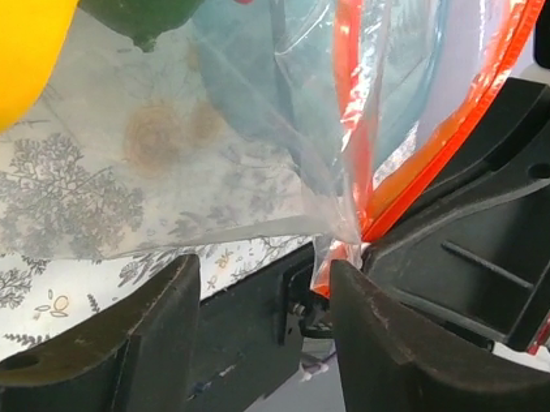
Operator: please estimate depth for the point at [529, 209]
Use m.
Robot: 0.194 m.
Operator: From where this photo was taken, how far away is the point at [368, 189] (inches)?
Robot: 5.8 in.
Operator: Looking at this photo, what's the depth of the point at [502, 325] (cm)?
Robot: 19.3 cm.
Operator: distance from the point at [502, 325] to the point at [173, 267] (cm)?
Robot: 13.1 cm.
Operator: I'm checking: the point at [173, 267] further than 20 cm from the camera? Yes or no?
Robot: No.
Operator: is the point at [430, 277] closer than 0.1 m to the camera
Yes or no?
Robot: No.
